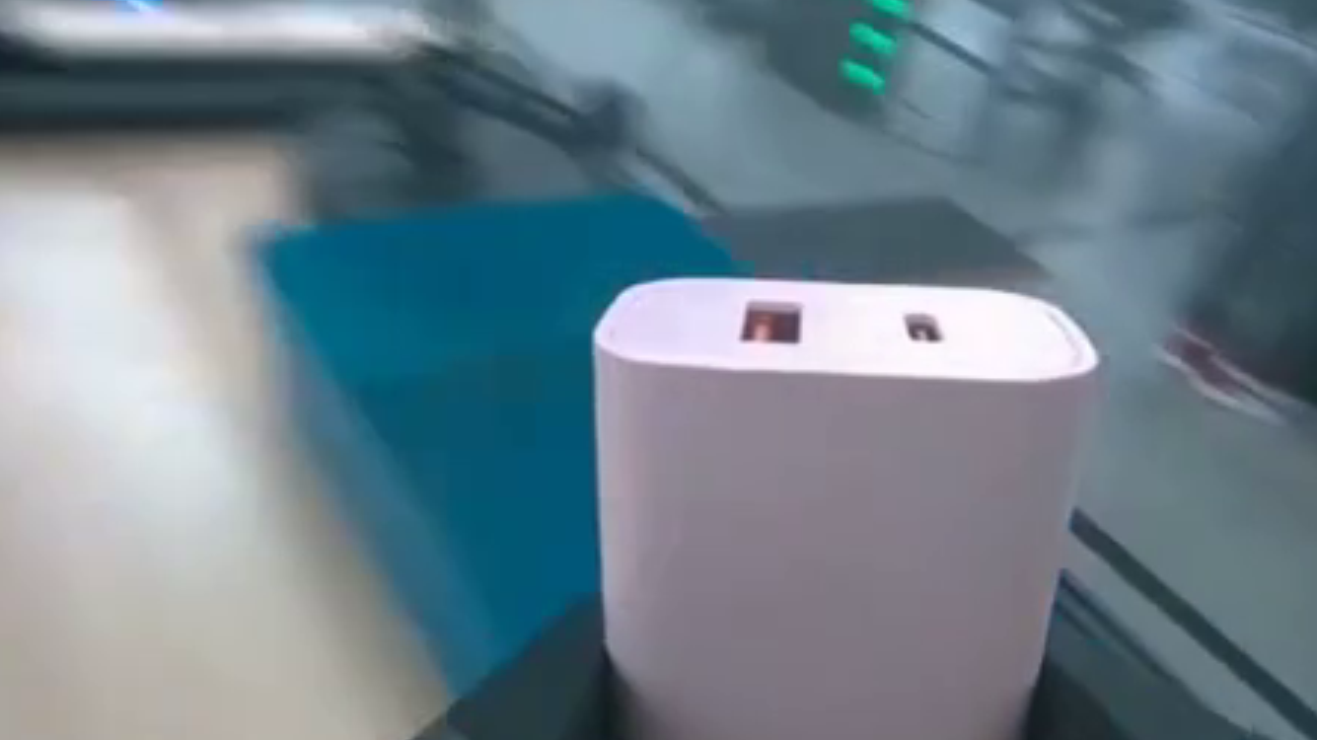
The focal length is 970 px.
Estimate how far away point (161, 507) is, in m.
0.33
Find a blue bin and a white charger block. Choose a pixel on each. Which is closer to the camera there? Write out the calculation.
Blue bin: at (445, 303), depth ~ 41.1 cm
White charger block: at (844, 418), depth ~ 7.6 cm
Depths: 7.6 < 41.1
Closer to the camera: white charger block
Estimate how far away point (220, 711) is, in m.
0.28
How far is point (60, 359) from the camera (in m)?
0.37
